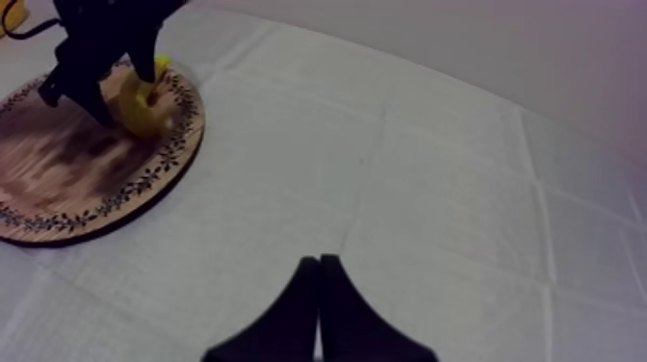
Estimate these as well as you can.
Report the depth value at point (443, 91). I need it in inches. 21.7
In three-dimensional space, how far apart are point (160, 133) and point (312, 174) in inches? 6.4
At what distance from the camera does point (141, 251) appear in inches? 10.5
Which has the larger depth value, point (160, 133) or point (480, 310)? point (160, 133)
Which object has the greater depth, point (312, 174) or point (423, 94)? point (423, 94)
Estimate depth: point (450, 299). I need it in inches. 12.0
